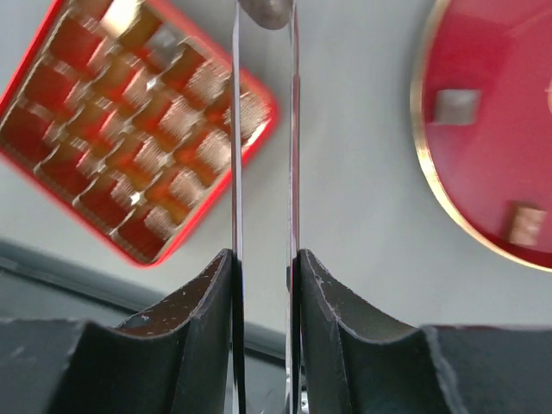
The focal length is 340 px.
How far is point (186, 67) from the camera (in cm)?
28.9
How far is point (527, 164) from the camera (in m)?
0.288
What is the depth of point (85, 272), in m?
0.371
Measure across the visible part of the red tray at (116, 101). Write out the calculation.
Real size ≈ 18.6 cm
Edges: (34, 40), (222, 190)
Size in the image = √((222 − 34)² + (190 − 40)²) = 241 px
